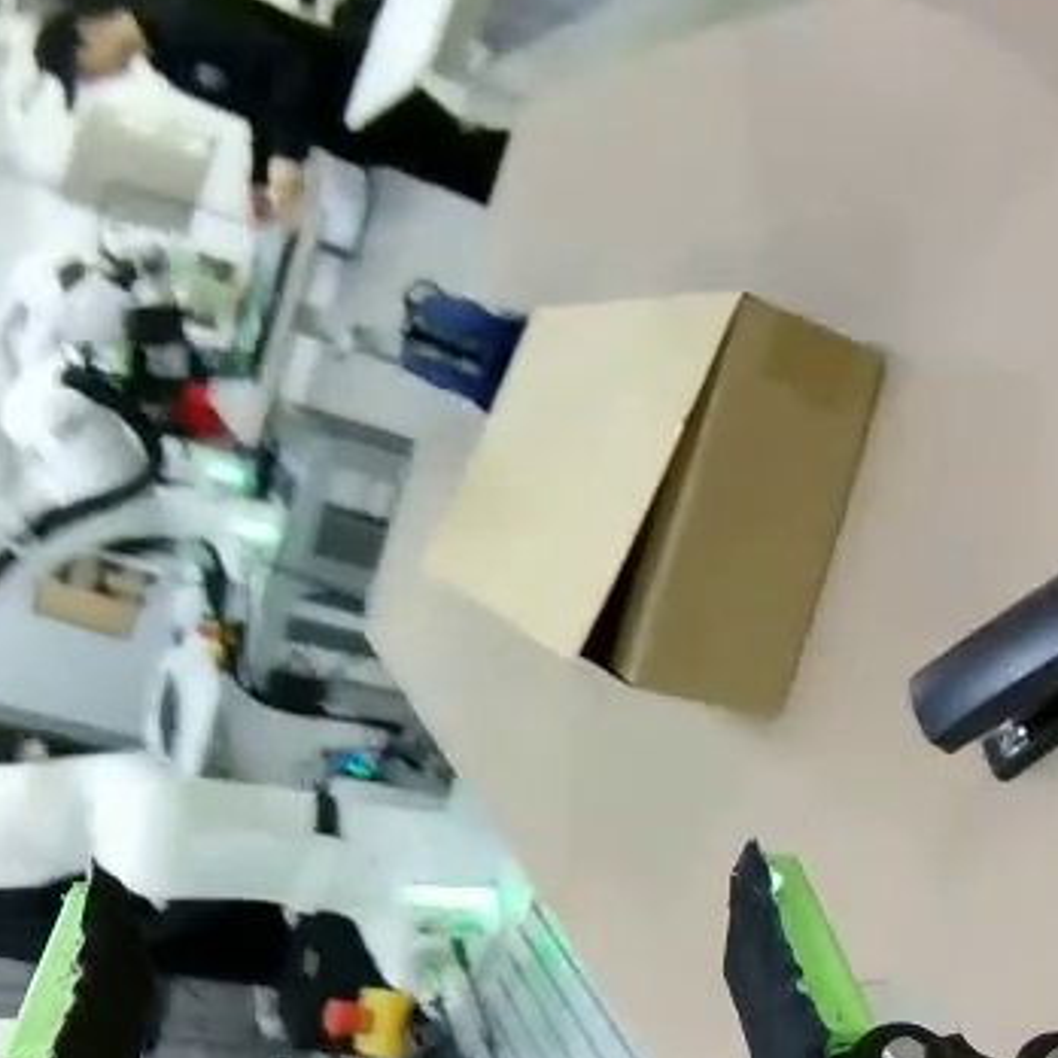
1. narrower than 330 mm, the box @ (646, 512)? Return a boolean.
true
